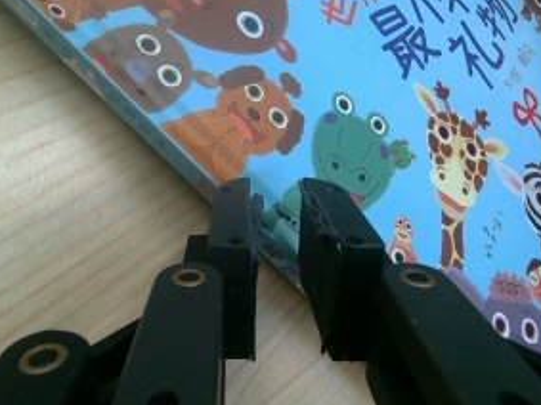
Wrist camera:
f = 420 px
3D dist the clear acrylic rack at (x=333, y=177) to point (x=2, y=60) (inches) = No clear acrylic rack visible
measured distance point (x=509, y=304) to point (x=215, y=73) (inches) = 4.8
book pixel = (x=444, y=77)
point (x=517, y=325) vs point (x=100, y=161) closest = point (x=100, y=161)
